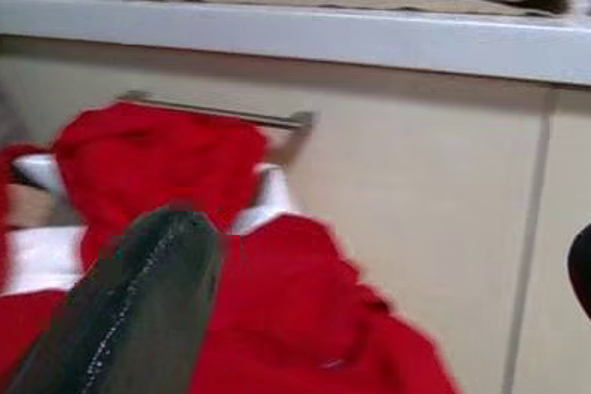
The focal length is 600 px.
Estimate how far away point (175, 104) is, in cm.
51.6
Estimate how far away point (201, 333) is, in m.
0.097
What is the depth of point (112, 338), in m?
0.063
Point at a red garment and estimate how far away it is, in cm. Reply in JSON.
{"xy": [129, 159], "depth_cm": 38.9}
